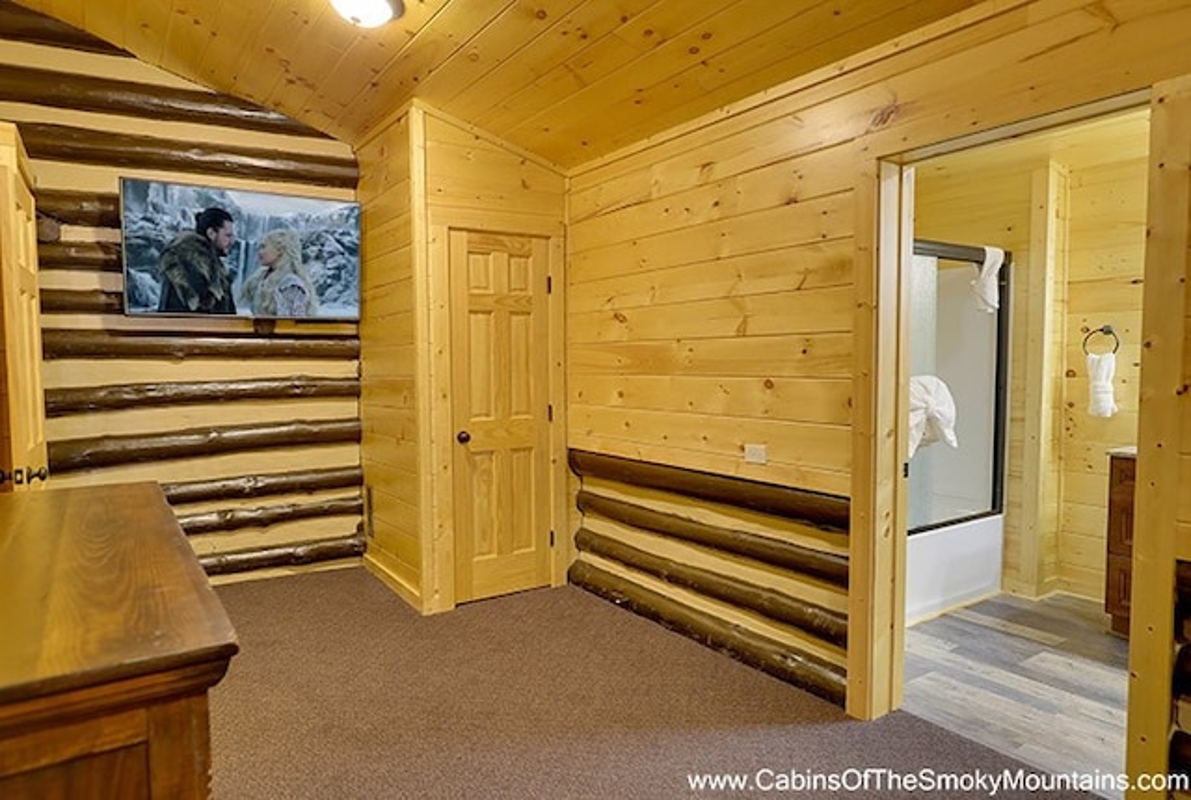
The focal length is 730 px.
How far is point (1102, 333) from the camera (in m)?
4.188
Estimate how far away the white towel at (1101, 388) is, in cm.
408.6
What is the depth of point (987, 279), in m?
4.262
